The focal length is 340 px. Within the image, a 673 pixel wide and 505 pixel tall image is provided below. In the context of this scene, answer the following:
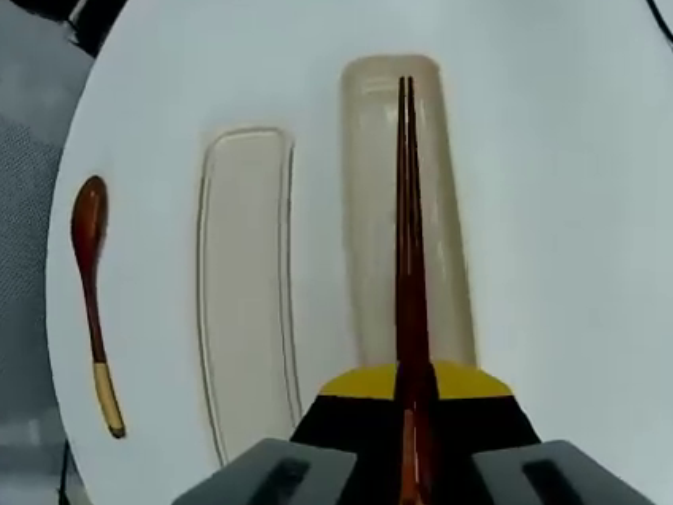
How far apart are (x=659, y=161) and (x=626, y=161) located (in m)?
0.034

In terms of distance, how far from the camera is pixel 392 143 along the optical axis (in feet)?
0.538

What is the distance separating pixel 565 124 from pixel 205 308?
0.231m

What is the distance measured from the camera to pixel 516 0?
0.167m

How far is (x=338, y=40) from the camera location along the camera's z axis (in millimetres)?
183

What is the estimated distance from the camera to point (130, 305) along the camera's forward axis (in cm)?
18.5

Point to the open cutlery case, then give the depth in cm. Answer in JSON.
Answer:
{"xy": [373, 224], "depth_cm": 15.9}

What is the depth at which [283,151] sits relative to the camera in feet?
0.581

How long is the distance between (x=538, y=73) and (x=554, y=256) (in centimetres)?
11.6

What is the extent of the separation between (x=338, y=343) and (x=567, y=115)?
0.602 ft

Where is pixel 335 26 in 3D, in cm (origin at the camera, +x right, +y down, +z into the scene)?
(-0.7, -14.7, 18.6)

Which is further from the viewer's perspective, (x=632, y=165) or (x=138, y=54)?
(x=138, y=54)

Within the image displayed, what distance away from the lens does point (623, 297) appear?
13.4 centimetres

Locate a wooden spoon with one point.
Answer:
(94, 296)

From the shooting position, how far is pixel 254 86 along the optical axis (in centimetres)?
18.8

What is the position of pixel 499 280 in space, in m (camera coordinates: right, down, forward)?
(0.078, 0.015, 0.150)

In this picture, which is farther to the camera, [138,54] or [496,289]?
[138,54]

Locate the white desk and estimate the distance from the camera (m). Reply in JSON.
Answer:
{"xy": [597, 207], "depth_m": 0.143}

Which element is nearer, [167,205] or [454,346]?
[454,346]

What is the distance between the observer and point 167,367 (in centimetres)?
17.5

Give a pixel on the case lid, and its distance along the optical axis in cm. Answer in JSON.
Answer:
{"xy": [248, 304], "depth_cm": 17.0}
